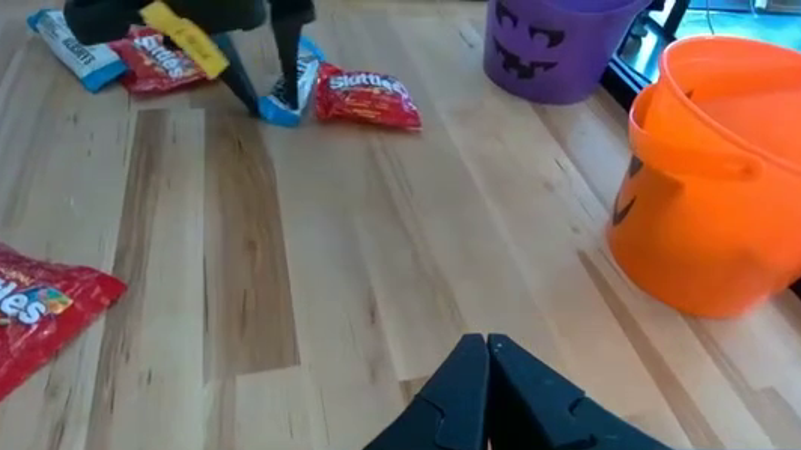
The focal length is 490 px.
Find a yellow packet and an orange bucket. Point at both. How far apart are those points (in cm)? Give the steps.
Yellow packet: at (185, 39), depth ≈ 30.4 cm
Orange bucket: at (777, 125), depth ≈ 31.3 cm
Gap in the image plane ≈ 38.0 cm
Depth gap = 31.3 − 30.4 = 0.9 cm
Straight-line distance = √(gap in the image plane² + depth gap²) = √(38.0² + 0.9²) = 38.0 cm
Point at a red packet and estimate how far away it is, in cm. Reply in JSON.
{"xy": [29, 301], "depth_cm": 22.3}
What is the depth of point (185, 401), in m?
0.216
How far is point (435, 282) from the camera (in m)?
0.285
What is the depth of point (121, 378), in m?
0.218
